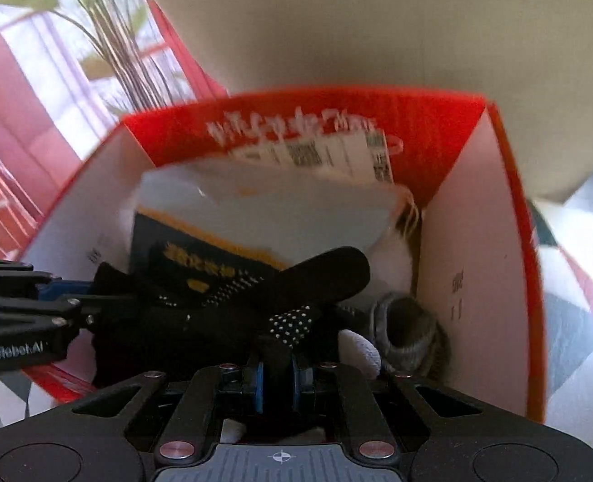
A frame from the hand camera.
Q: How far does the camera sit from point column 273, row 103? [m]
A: 0.233 meters.
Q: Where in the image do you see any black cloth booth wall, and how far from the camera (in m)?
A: Not in this picture.
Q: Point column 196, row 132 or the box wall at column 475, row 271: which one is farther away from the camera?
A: Point column 196, row 132.
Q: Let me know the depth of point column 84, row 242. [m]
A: 0.241 meters.
